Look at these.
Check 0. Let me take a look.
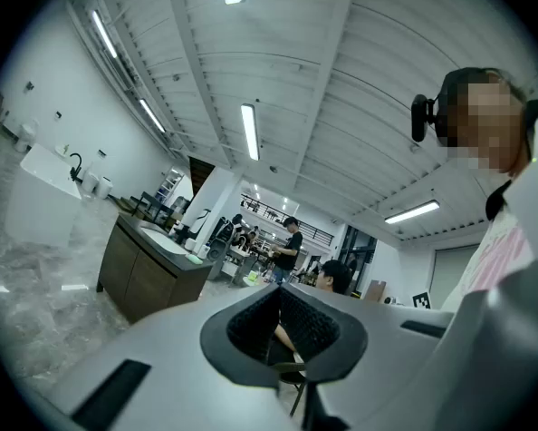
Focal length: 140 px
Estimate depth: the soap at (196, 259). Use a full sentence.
The depth of the soap at (196, 259) is 0.90 metres.
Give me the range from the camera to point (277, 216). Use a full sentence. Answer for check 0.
Point (277, 216) has a depth from the camera of 5.59 metres.
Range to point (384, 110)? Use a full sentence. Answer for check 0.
From the lens, point (384, 110) is about 0.98 metres away.
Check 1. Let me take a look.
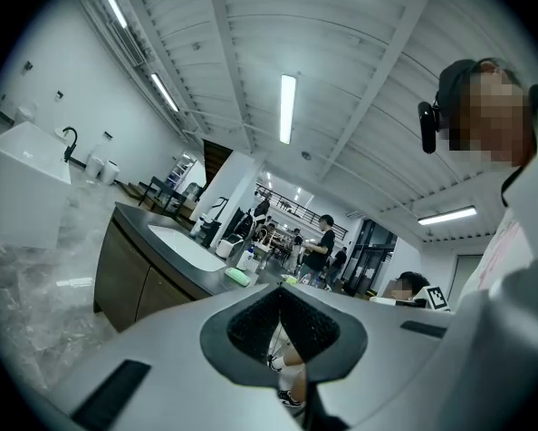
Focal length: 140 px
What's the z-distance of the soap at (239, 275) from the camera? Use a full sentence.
In this image, the depth of the soap at (239, 275) is roughly 0.61 metres.
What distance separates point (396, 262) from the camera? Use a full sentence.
As far as I can tell, point (396, 262) is 3.28 metres from the camera.
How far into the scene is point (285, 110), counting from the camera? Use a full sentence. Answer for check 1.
In camera coordinates, point (285, 110) has a depth of 1.56 metres.
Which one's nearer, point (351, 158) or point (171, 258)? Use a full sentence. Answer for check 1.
Weighing point (351, 158) against point (171, 258) for camera distance, the nearer is point (171, 258).
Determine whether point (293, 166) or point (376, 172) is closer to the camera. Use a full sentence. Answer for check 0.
From the camera's viewpoint, the closer of point (293, 166) and point (376, 172) is point (376, 172).
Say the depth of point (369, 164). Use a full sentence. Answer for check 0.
The z-distance from the camera to point (369, 164) is 1.76 metres.
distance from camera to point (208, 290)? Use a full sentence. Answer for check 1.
In camera coordinates, point (208, 290) has a depth of 0.40 metres.
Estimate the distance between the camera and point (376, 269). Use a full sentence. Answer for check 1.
The camera sees point (376, 269) at a depth of 4.47 metres.
